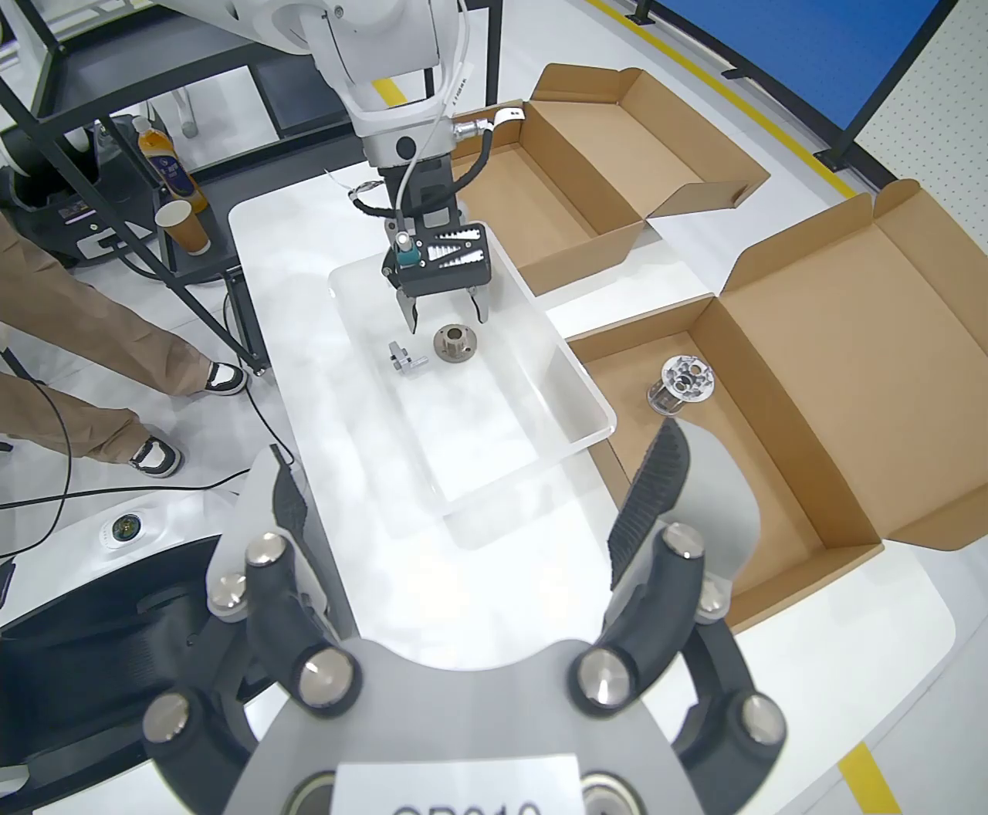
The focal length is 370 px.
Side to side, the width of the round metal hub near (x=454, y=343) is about 5.3cm.
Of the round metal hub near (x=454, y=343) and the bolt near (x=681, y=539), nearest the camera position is the bolt.
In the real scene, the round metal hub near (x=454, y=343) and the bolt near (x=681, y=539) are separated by 40.6cm, point to point.
